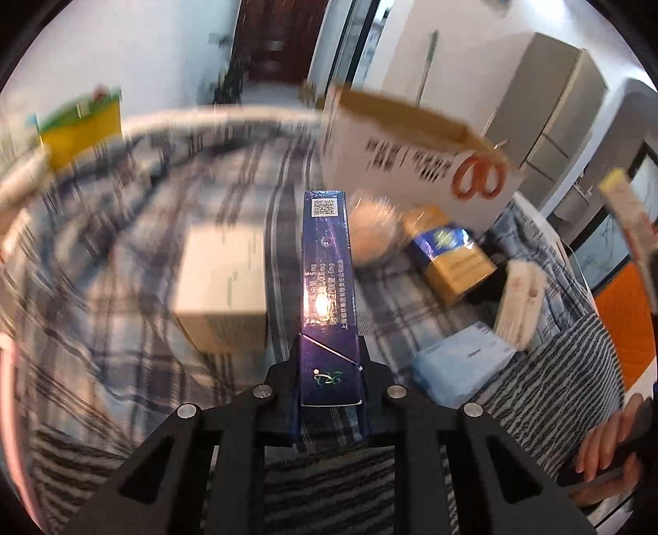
Given the cardboard box @ (411,152) and the blue carton @ (327,280), the farther one from the lens is the cardboard box.
The distance from the camera to the checked cloth @ (123,255) is 14.4 cm.
In the comparison between point (317,389) and point (408,322), the closer to the camera is point (317,389).
